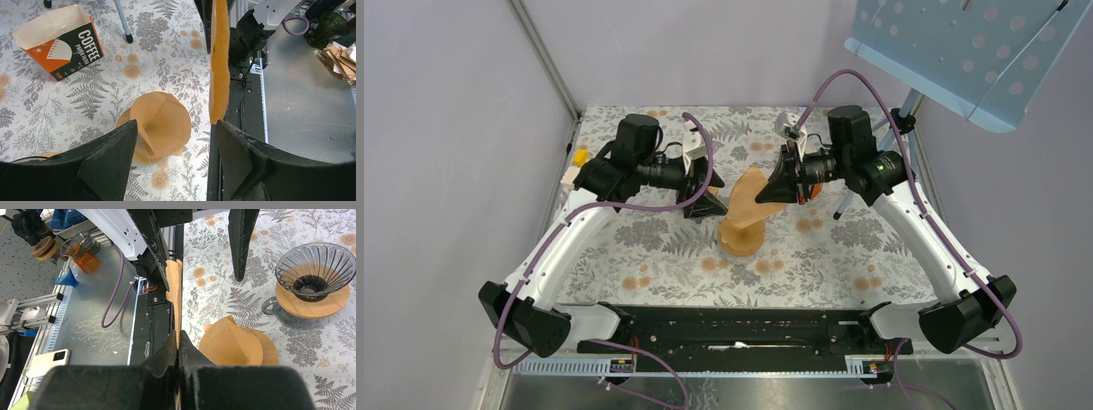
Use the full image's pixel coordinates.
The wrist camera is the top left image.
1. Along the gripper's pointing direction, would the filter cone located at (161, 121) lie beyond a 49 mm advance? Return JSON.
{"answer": true}
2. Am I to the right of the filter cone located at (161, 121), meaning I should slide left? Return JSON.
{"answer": true}
